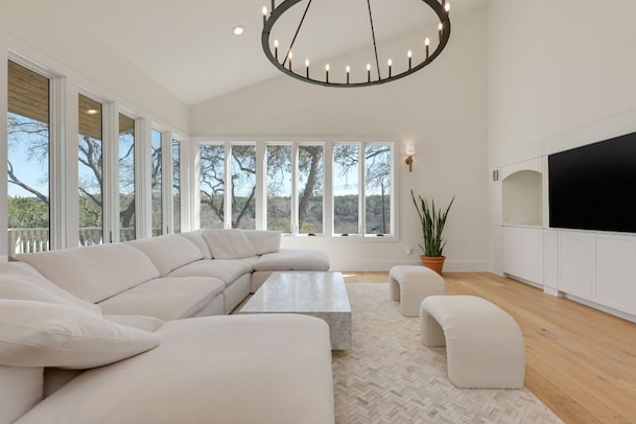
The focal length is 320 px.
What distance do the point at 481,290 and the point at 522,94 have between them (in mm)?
2854

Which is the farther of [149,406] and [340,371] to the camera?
[340,371]

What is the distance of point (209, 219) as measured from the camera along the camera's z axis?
18.5ft

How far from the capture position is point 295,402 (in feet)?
2.93

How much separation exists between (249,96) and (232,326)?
4851mm

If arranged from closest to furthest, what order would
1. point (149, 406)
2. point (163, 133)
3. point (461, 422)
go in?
point (149, 406) → point (461, 422) → point (163, 133)

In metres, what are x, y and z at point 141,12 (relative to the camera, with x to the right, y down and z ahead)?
(-1.71, -1.94, 3.09)

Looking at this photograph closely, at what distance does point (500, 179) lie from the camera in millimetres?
4976

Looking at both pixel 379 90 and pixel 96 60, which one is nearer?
pixel 96 60

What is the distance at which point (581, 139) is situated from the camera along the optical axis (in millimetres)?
3421

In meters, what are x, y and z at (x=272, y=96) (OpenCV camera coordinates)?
(-0.79, -2.00, 5.49)

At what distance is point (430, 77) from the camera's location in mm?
5423

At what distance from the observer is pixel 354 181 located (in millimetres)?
5610

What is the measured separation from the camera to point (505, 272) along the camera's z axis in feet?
15.9

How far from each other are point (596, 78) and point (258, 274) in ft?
14.0

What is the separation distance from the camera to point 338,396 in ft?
5.71

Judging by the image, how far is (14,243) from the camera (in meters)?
2.40

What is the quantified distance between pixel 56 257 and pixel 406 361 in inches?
94.0

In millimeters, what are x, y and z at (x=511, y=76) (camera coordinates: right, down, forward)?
(2936, -2050, 4743)

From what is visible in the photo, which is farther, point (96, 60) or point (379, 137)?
point (379, 137)

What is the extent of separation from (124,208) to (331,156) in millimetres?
3196

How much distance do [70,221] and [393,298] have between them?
325cm

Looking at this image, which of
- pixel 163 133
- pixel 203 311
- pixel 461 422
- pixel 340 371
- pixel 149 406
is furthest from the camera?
pixel 163 133
